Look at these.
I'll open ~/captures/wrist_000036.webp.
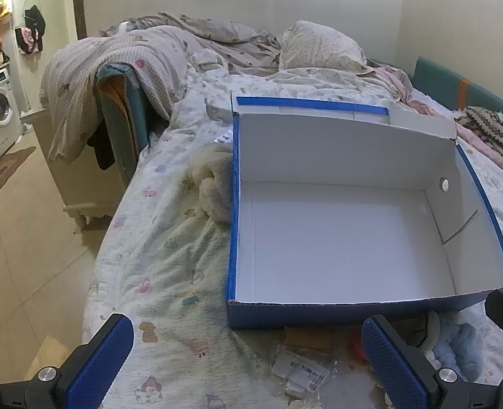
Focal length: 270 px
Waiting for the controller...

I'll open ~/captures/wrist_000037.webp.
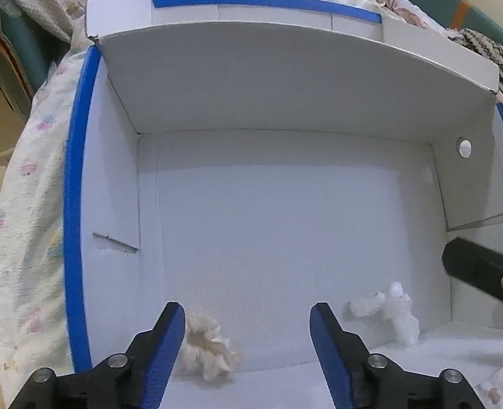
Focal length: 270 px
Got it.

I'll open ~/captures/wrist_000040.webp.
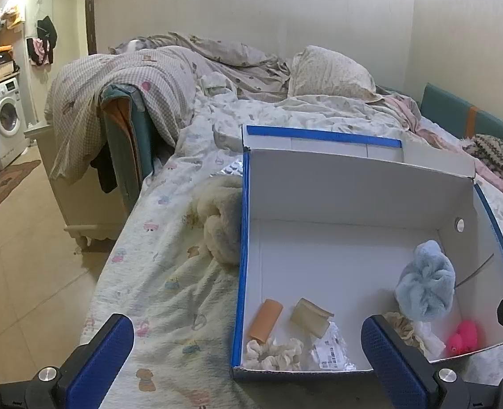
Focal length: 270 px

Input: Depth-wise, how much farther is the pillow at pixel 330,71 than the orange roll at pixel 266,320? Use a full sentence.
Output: Measured from the camera, the pillow at pixel 330,71 sits behind the orange roll at pixel 266,320 by 843 millimetres.
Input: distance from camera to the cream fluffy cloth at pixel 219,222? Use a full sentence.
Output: Measured from the camera, the cream fluffy cloth at pixel 219,222 is 359 millimetres away.
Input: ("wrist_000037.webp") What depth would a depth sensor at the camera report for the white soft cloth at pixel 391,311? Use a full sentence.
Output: The distance between the lens and the white soft cloth at pixel 391,311 is 200 millimetres.
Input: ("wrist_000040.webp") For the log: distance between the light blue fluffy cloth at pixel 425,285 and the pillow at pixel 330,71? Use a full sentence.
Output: Going straight from the light blue fluffy cloth at pixel 425,285 to the pillow at pixel 330,71 covers 1151 millimetres.
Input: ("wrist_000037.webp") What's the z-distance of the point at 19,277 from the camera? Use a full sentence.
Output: From the lens, the point at 19,277 is about 193 millimetres away.
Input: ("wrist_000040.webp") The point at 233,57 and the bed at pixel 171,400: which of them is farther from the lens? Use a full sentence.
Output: Given the point at 233,57 and the bed at pixel 171,400, the farther one from the lens is the point at 233,57.
